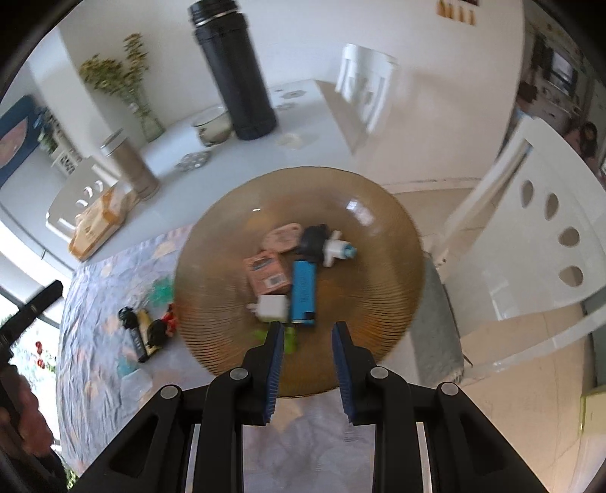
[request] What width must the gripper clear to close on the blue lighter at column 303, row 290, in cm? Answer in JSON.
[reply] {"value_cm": 2.8}
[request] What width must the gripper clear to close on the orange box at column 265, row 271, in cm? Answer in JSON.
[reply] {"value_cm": 4.8}
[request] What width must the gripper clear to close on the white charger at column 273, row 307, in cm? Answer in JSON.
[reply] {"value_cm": 3.9}
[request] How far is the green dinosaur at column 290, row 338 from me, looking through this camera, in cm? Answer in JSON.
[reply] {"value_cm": 24.6}
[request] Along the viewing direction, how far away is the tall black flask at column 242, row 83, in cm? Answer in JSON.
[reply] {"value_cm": 34.9}
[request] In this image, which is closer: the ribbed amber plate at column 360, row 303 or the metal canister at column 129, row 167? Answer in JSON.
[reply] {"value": "ribbed amber plate"}
